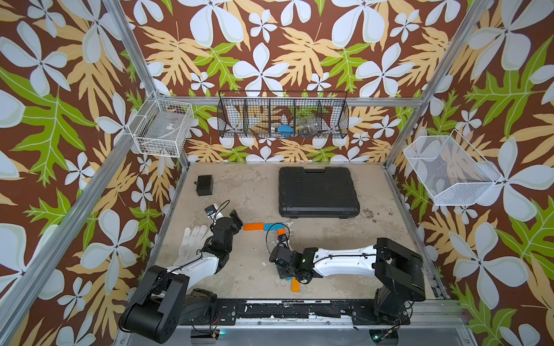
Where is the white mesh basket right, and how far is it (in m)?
(452, 172), 0.812 m
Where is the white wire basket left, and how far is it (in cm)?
(160, 131), 86.1 cm
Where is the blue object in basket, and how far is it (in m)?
(286, 130), 0.964 m
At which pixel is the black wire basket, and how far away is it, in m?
(245, 114), 0.978 m
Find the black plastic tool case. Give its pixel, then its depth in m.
(329, 192), 1.008 m
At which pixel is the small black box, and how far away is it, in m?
(204, 183), 1.087 m
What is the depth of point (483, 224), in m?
0.685
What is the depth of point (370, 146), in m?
1.186
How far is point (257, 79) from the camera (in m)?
0.893
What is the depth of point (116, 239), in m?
0.723
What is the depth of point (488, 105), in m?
0.671
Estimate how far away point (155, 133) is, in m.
0.855
